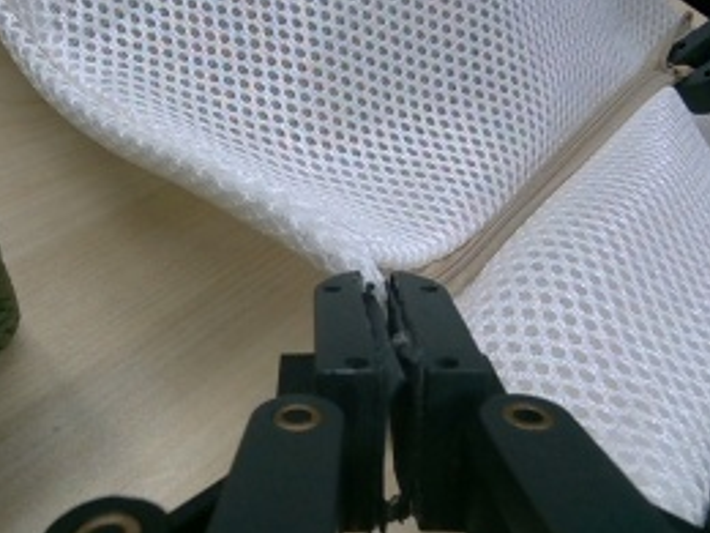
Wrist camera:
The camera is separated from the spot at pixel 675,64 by two hundred fifty-eight millimetres.
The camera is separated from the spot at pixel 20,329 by one hundred fifty-seven millimetres.
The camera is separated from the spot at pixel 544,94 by two hundred thirty-five millimetres.
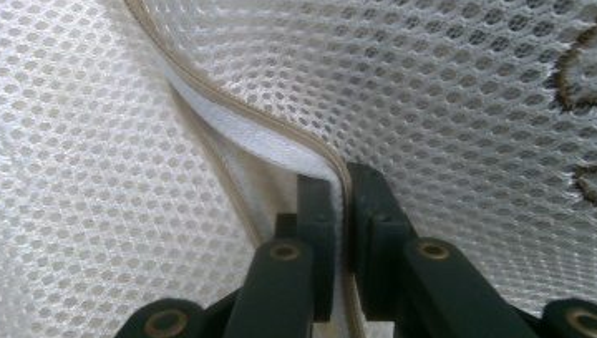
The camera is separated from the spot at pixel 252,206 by one hundred fifteen millimetres.
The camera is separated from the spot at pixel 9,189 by ninety-eight millimetres.
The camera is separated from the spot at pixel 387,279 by seventy-five millimetres.
